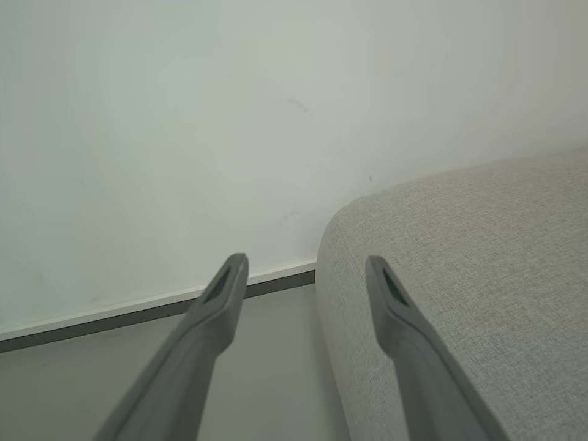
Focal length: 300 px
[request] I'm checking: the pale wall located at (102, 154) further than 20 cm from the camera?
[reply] Yes
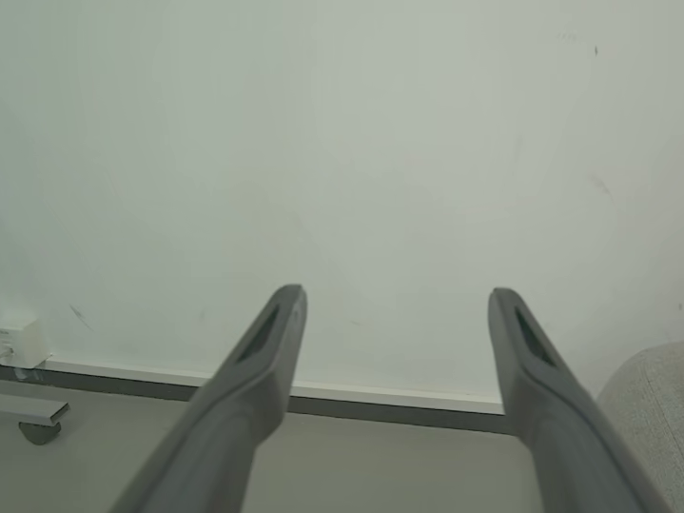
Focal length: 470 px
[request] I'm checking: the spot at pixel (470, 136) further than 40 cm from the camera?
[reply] Yes
